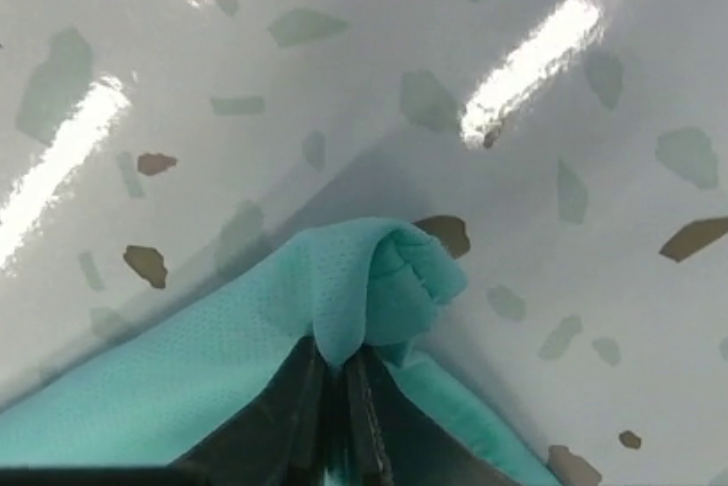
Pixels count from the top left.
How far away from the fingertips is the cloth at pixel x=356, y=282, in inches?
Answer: 0.7
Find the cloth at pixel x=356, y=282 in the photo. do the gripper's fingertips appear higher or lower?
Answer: lower
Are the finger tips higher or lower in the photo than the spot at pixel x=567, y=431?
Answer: higher
